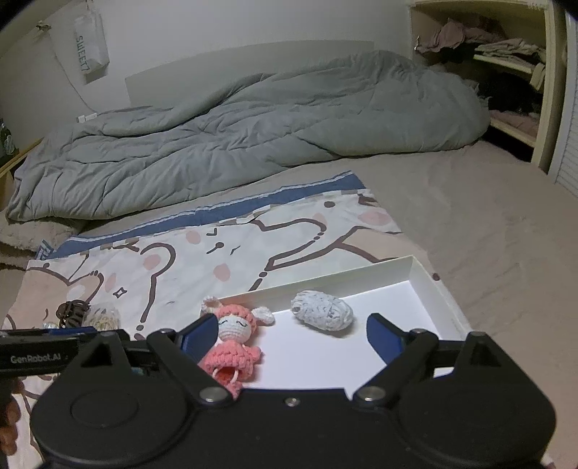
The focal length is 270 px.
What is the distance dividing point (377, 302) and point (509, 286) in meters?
0.262

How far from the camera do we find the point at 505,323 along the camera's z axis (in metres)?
0.316

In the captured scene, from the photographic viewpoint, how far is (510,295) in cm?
34.9

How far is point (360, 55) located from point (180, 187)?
2.875 ft

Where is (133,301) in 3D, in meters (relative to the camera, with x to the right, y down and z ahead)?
(-0.297, 0.094, 0.425)

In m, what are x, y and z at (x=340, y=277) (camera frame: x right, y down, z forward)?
(0.064, 0.038, 0.372)

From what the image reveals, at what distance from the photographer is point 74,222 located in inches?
25.86

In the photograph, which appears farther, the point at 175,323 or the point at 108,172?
the point at 108,172

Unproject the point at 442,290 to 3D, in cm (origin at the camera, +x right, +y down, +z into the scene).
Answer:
(21.9, 5.9, 35.4)

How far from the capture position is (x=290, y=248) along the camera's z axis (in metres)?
0.486

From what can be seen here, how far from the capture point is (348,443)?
0.135 ft

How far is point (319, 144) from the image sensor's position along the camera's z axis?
74.1 centimetres

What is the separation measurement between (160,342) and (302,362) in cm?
27.2

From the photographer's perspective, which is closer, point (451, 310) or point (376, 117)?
point (451, 310)

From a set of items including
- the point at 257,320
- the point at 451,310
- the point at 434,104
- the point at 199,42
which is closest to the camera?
the point at 451,310

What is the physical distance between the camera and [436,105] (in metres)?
0.761

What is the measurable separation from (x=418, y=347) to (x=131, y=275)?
0.546m

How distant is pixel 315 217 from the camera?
54.0 centimetres

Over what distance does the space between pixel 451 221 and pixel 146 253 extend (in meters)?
0.662

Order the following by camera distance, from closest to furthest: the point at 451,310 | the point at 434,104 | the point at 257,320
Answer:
the point at 451,310
the point at 257,320
the point at 434,104

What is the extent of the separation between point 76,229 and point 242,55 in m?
0.947

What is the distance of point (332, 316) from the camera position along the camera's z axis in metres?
0.324
